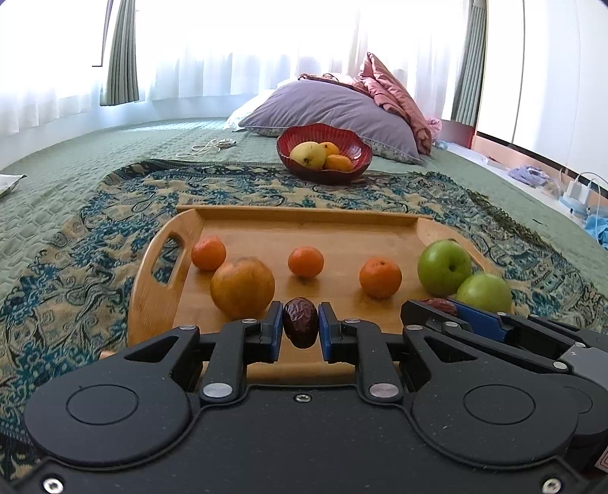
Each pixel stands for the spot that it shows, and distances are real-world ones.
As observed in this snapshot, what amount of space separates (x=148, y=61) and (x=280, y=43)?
0.817m

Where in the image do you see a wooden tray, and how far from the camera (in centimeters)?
[304,228], 36.9 centimeters

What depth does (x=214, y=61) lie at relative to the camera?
1.371m

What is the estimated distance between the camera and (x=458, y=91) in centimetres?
148.7

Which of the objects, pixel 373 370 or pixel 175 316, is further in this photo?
pixel 175 316

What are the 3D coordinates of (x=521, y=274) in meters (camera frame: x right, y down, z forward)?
(0.322, 0.051, 0.324)

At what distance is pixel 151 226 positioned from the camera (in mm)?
349

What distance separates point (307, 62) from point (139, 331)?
1665 millimetres

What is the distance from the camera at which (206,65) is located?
1.379 metres

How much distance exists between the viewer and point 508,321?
134mm

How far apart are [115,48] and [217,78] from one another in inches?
26.67

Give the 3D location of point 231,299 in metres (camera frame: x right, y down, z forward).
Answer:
(-0.052, 0.044, 0.202)

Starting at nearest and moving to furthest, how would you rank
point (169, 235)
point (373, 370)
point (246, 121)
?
point (373, 370) → point (169, 235) → point (246, 121)

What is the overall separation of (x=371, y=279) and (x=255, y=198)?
27.3cm

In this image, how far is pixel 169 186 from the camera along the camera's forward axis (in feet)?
1.559

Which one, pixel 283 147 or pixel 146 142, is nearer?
pixel 283 147

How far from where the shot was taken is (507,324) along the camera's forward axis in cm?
13.3

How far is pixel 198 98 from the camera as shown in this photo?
148.5 centimetres

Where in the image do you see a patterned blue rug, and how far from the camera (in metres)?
[76,247], 0.289 metres

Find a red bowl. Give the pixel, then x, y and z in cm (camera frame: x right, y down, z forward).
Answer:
(357, 152), at (13.1, -20.5, 64.2)

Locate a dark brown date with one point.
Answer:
(300, 321)
